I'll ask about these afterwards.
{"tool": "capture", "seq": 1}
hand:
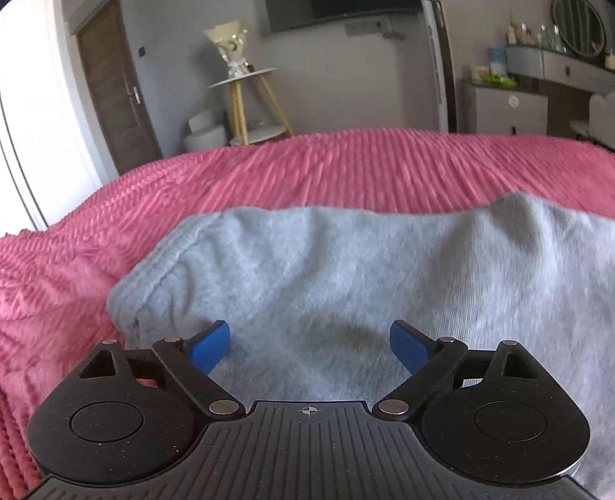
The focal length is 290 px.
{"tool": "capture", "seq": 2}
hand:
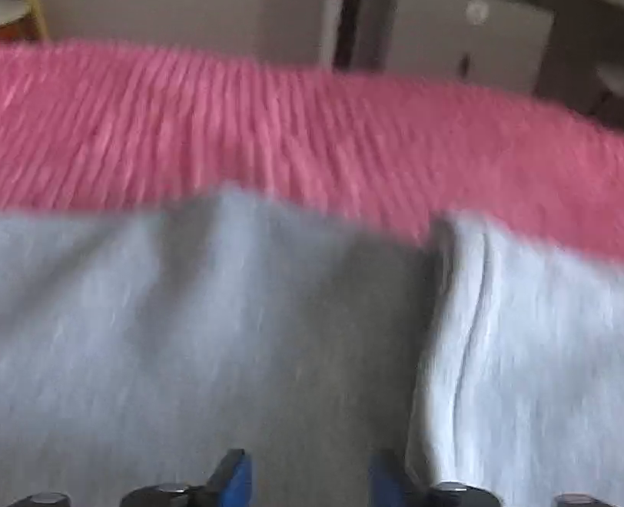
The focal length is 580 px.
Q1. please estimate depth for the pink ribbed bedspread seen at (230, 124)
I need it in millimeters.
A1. approx. 426 mm

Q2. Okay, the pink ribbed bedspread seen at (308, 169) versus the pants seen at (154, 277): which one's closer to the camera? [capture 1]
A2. the pants

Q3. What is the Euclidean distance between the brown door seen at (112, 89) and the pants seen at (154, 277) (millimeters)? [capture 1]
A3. approx. 3130 mm

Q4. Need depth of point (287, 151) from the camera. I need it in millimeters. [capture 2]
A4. approx. 412 mm

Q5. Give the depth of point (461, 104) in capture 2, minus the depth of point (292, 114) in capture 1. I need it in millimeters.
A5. -1218 mm

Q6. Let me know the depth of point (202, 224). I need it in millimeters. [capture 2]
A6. approx. 279 mm

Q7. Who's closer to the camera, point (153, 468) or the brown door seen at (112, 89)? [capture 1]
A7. point (153, 468)

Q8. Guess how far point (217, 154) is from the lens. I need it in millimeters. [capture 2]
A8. approx. 395 mm

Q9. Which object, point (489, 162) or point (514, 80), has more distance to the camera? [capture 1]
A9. point (514, 80)

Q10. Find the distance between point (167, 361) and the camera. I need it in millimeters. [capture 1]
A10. approx. 77 mm

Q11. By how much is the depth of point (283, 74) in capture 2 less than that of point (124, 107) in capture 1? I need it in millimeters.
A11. 1561 mm

